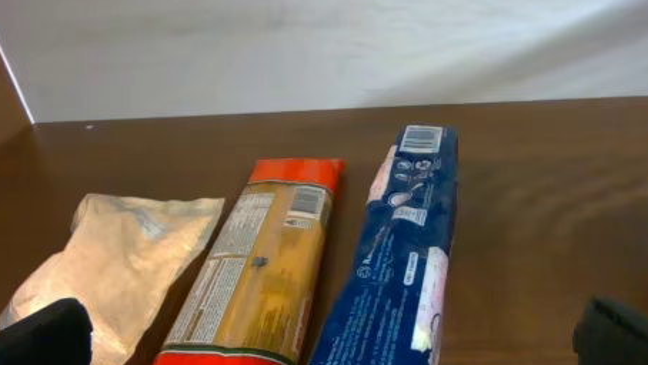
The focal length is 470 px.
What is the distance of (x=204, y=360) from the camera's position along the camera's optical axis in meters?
0.274

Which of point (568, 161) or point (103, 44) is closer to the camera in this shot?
point (568, 161)

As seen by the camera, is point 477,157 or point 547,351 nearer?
point 547,351

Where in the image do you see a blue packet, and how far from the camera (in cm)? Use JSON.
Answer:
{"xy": [386, 280], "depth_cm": 24.6}

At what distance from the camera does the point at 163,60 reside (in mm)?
638

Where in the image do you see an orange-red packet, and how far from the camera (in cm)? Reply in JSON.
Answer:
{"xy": [257, 280], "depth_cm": 32.7}

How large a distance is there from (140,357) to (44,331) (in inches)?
10.00

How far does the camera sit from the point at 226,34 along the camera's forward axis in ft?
1.979

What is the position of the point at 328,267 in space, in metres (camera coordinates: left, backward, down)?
(-0.005, -0.371, 0.067)

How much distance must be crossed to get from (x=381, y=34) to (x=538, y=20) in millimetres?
190

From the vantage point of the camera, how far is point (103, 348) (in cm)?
28.7

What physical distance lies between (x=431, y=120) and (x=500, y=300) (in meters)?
0.301

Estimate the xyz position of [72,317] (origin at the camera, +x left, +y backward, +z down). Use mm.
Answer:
(48, -92, 26)

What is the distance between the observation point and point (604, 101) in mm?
560

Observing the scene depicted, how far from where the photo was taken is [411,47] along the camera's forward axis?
1.882 feet

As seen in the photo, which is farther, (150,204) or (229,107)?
(229,107)

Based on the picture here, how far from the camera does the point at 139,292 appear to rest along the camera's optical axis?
0.336 metres

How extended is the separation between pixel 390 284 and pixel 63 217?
1.260 ft

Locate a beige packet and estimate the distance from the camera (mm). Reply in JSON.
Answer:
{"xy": [123, 265], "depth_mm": 346}

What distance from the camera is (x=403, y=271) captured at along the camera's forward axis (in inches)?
9.82
